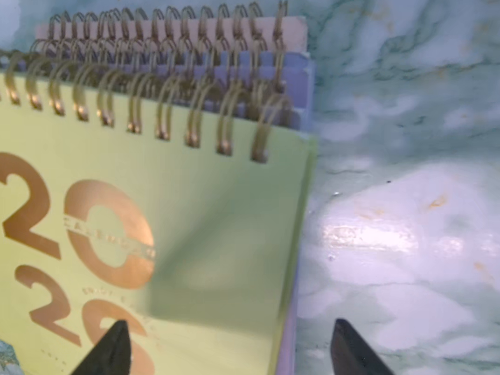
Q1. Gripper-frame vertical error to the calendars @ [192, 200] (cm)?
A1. up by 4.4

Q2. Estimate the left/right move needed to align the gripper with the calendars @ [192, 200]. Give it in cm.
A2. left by 0.8

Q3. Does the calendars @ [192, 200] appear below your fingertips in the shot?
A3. no

